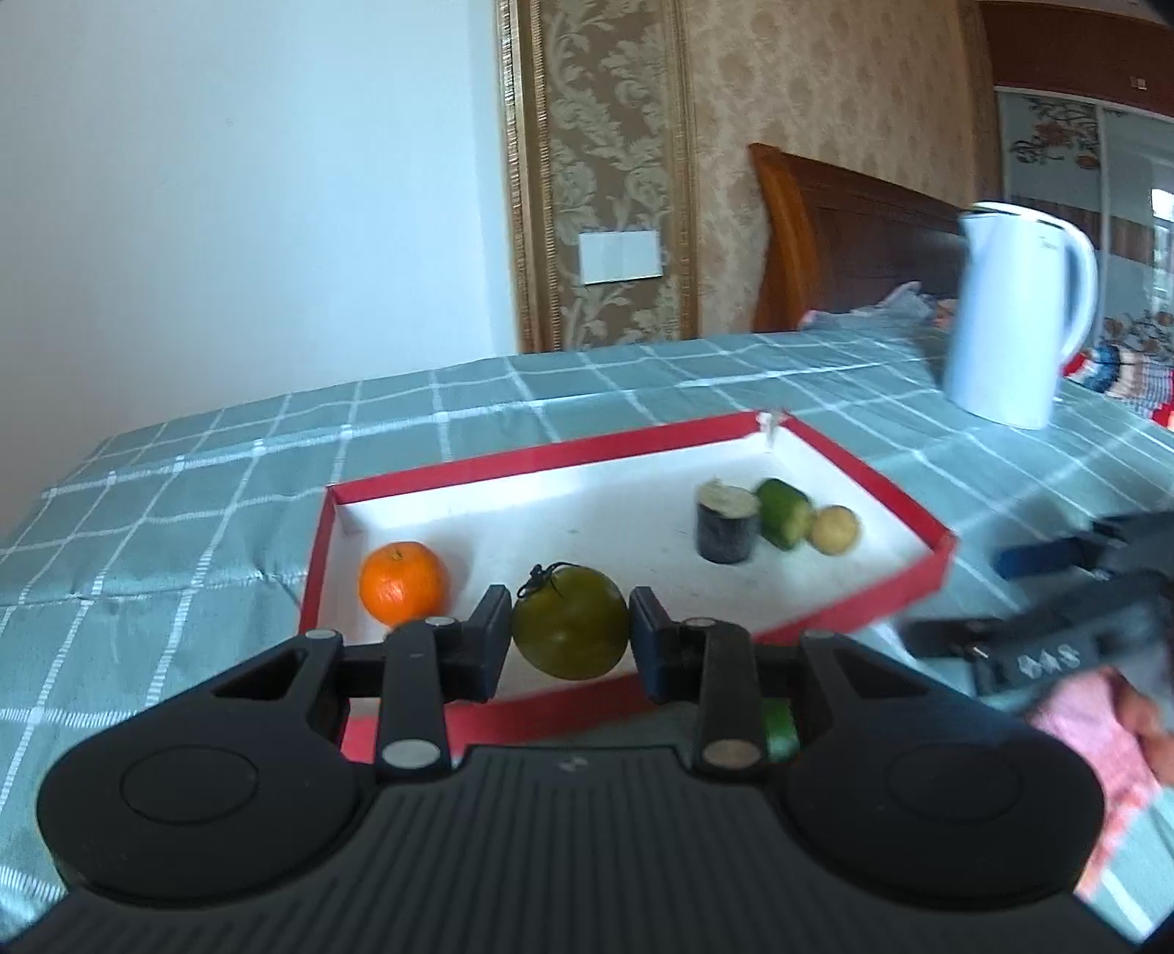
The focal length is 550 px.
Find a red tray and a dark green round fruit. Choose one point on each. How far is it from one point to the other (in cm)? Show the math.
Red tray: pixel (910, 580), depth ≈ 22.0 cm
Dark green round fruit: pixel (571, 622), depth ≈ 12.9 cm
Difference across the image ≈ 16.3 cm
Depth difference = 22.0 − 12.9 = 9.1 cm
Total distance = √(difference across the image² + depth difference²) = √(16.3² + 9.1²) = 18.7 cm
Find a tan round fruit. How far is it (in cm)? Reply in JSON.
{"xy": [833, 529], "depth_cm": 27.2}
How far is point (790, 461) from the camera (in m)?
0.375
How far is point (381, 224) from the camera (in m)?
0.778
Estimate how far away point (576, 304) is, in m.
0.914
